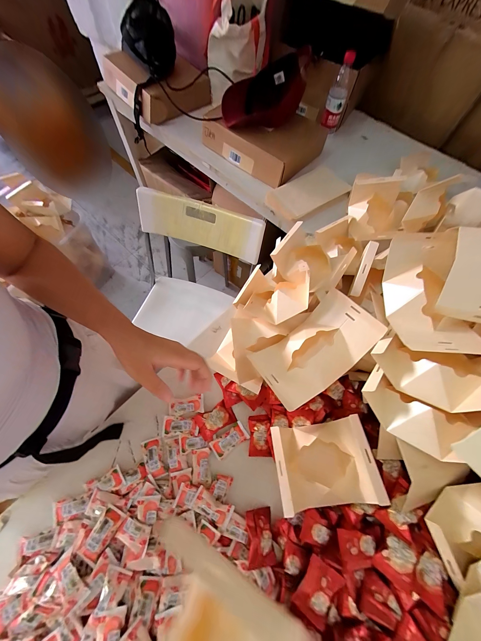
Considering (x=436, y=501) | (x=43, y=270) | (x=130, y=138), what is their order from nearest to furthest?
(x=43, y=270)
(x=436, y=501)
(x=130, y=138)

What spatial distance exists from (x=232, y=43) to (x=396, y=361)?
41.57 inches

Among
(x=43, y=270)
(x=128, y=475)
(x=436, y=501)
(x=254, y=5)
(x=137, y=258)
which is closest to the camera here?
(x=43, y=270)

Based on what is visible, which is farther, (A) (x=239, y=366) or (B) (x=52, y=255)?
(A) (x=239, y=366)

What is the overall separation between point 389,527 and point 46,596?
21.38 inches

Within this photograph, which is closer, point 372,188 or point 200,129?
point 372,188

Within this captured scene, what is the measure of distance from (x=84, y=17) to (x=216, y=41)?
74.6 centimetres

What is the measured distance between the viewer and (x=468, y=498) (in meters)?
0.359

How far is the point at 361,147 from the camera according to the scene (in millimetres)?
951

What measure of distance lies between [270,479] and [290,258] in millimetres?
469

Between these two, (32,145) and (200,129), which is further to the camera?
(32,145)

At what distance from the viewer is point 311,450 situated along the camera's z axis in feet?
1.455

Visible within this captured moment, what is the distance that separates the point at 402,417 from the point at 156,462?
0.441 metres

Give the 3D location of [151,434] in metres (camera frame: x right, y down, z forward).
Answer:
(-0.184, 0.238, 0.491)

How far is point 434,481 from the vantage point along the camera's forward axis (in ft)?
1.228

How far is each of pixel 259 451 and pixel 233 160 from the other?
0.886m

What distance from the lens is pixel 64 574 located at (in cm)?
36.6

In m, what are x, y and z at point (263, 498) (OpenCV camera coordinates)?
(0.042, 0.329, 0.438)

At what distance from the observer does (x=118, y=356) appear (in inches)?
11.36

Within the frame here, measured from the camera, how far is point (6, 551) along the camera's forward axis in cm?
40.2

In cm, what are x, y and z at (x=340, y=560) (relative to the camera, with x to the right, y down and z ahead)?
(15.7, 37.8, 37.2)

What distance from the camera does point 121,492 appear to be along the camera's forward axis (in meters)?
0.440

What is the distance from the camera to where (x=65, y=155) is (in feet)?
5.327
